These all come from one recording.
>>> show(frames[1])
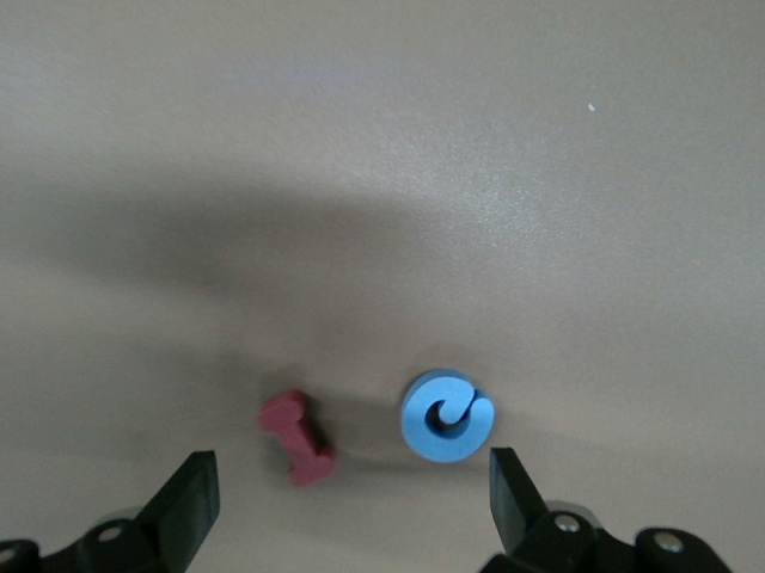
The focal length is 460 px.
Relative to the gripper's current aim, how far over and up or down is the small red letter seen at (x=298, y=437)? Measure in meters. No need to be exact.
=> left by 0.02 / up by 0.01
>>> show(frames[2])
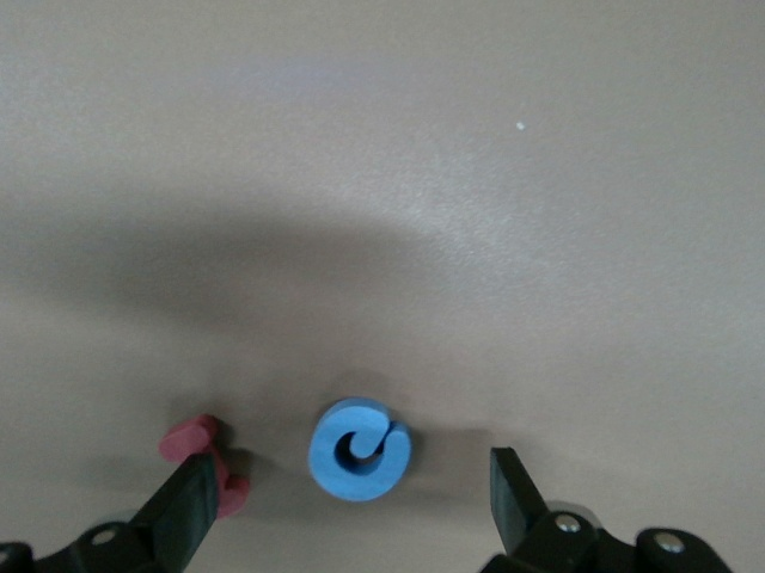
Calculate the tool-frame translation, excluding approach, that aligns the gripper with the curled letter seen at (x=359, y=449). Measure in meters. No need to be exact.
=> right by 0.00 / up by 0.01
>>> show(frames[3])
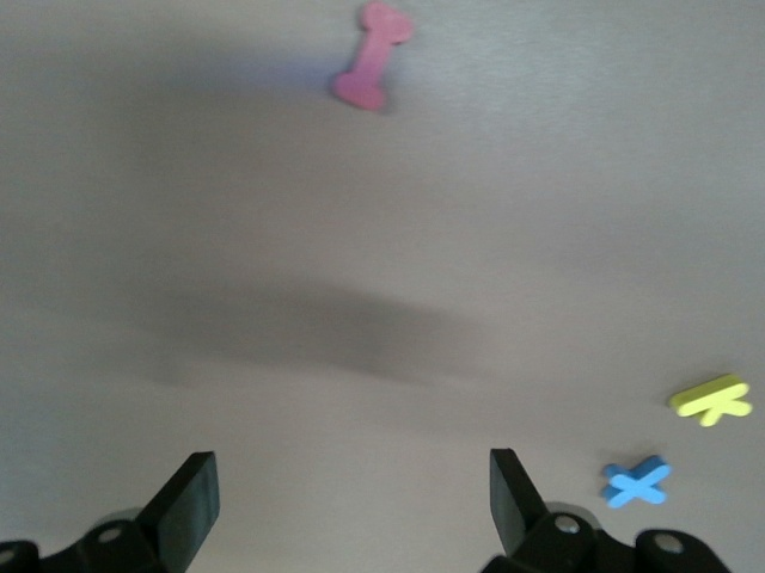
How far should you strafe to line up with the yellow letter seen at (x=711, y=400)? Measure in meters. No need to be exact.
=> right by 0.17
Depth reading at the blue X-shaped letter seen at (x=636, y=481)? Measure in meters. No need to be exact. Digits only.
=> 0.24
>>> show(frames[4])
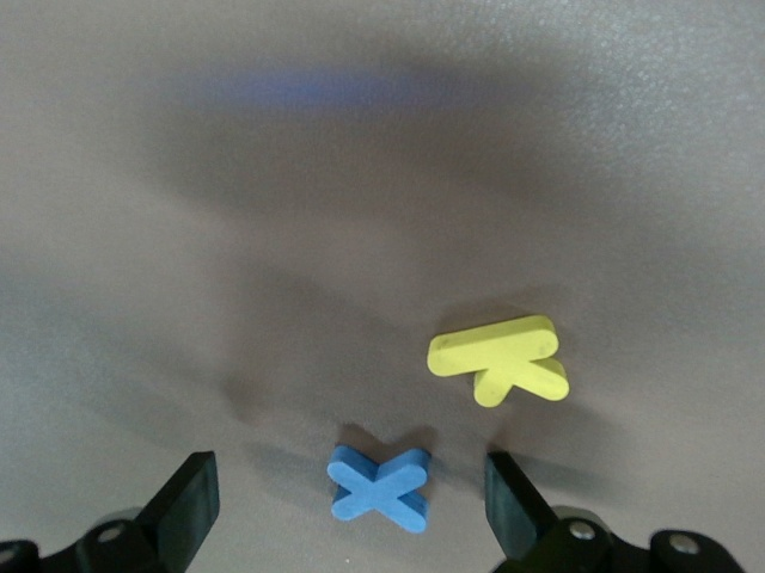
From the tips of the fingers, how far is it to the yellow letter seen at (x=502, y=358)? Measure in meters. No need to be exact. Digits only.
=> 0.08
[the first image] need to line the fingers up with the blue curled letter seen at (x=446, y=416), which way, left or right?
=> right
